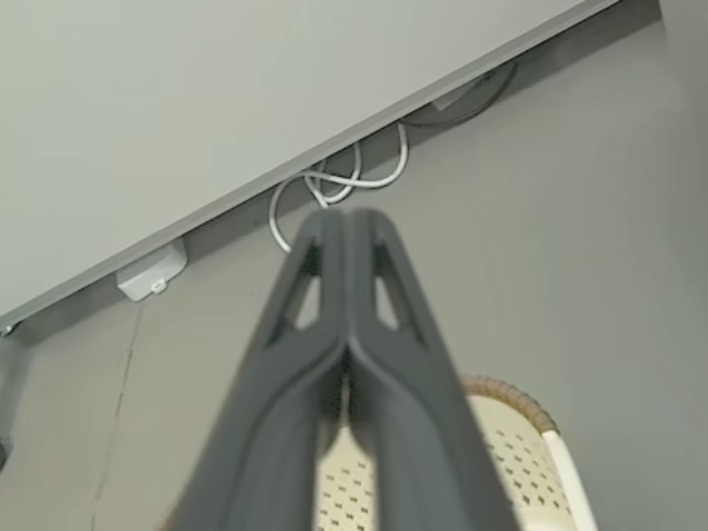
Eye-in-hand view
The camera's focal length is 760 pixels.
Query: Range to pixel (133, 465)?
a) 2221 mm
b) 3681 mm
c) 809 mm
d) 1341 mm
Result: c
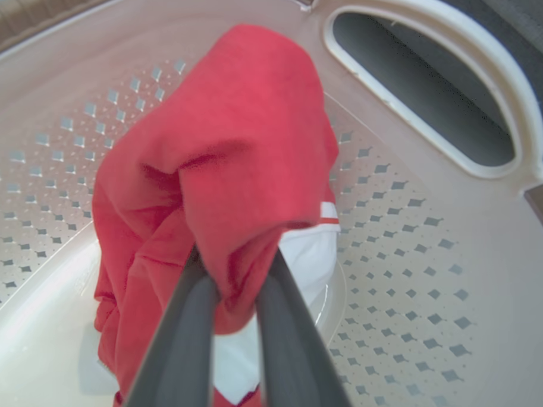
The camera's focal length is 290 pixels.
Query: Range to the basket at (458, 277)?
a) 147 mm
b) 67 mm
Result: a
